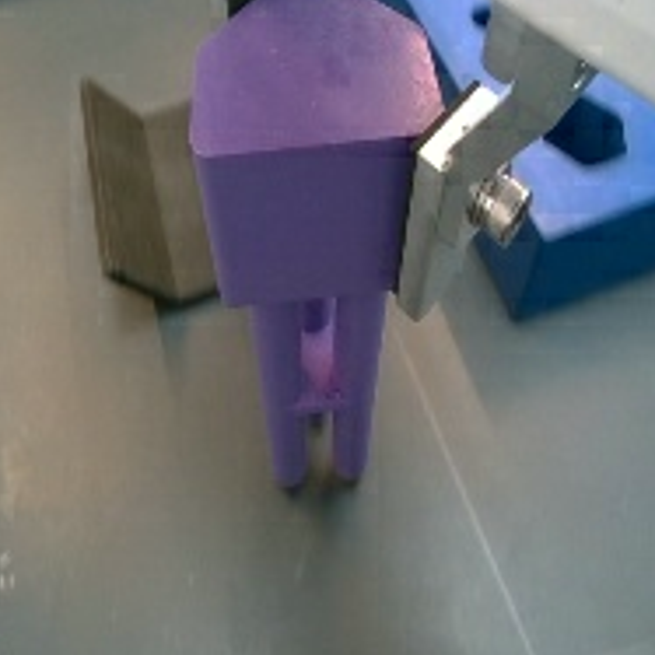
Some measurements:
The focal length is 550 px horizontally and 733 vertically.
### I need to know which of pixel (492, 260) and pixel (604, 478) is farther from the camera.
Pixel (492, 260)

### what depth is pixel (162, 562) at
Approx. 22.9 centimeters

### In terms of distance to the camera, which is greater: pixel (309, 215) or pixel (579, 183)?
Pixel (579, 183)

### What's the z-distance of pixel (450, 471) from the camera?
Approx. 24.6 centimeters

